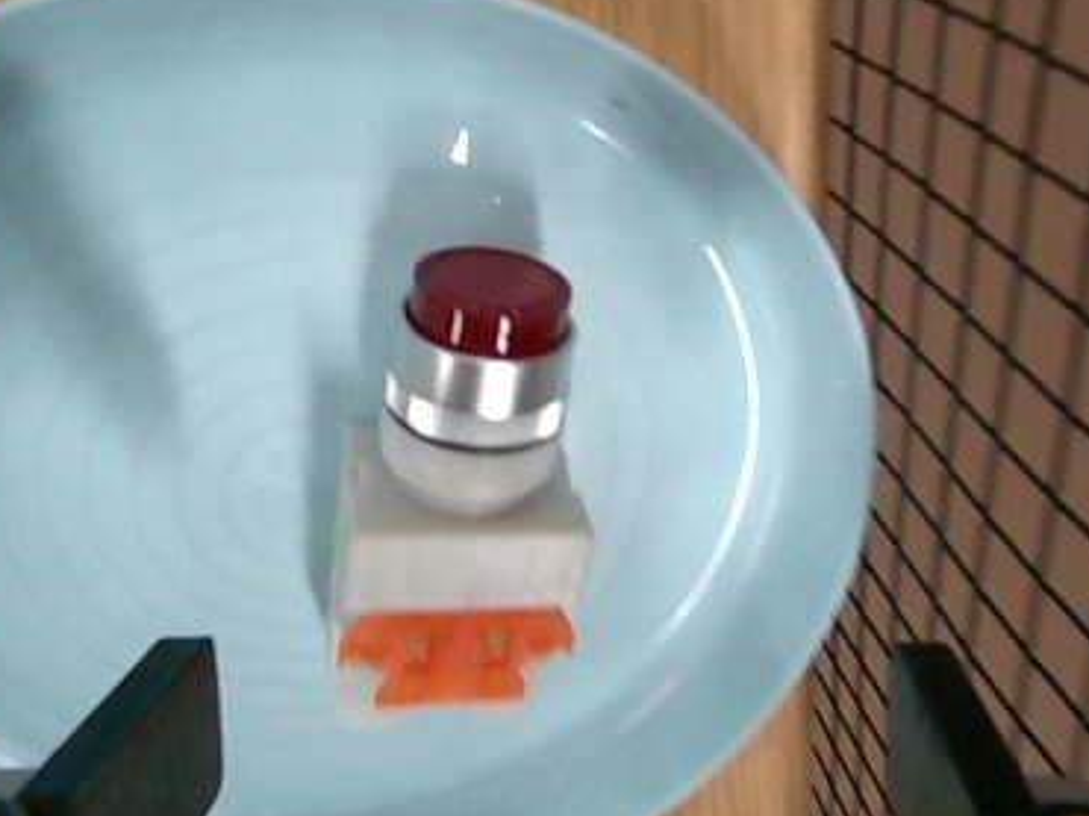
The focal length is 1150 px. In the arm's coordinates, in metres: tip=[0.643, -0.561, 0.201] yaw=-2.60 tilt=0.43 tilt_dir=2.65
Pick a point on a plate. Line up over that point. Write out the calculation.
Plate: pixel (39, 307)
Going straight down, the gripper lands at: (533, 612)
Offset right in the picture: about -0.066 m
Offset up in the picture: about 0.050 m
Picture right, in the arm's axes = (cos(yaw), sin(yaw)) = (cos(-2.60), sin(-2.60)) = (-0.857, -0.516)
Picture up, in the arm's axes = (-sin(yaw), cos(yaw)) = (0.516, -0.857)
Move = offset right * picture right + offset up * picture up = -0.066 * (-0.857, -0.516) + 0.050 * (0.516, -0.857) = (0.082, -0.009) m
Goal = tip + move = (0.643, -0.561) + (0.082, -0.009) = (0.725, -0.570) m
Distance to move = sqrt(0.082^2 + (-0.009)^2) = 0.082 m
Already lined up (within 0.02 m)? 0.082 >= 0.02, so no
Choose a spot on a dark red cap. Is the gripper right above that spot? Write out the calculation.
Dark red cap: pixel (495, 304)
Going straight down, the gripper lands at: (533, 612)
Offset right in the picture: about -0.001 m
Offset up in the picture: about 0.052 m
Picture right, in the arm's axes = (cos(yaw), sin(yaw)) = (cos(-2.60), sin(-2.60)) = (-0.857, -0.516)
Picture up, in the arm's axes = (-sin(yaw), cos(yaw)) = (0.516, -0.857)
Move = offset right * picture right + offset up * picture up = -0.001 * (-0.857, -0.516) + 0.052 * (0.516, -0.857) = (0.028, -0.044) m
Goal = tip + move = (0.643, -0.561) + (0.028, -0.044) = (0.671, -0.605) m
Distance to move = sqrt(0.028^2 + (-0.044)^2) = 0.052 m
Lined up (within 0.02 m)? 0.052 >= 0.02, so no
